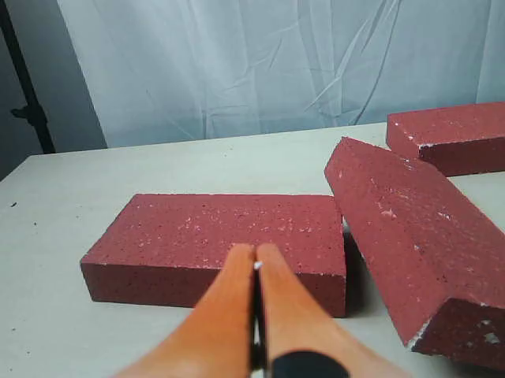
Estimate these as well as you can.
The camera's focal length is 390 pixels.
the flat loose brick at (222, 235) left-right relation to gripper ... Left.
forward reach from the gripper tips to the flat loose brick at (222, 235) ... 22.1 centimeters.
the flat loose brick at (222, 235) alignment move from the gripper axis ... 2.9 centimeters left, then 11.4 centimeters down.
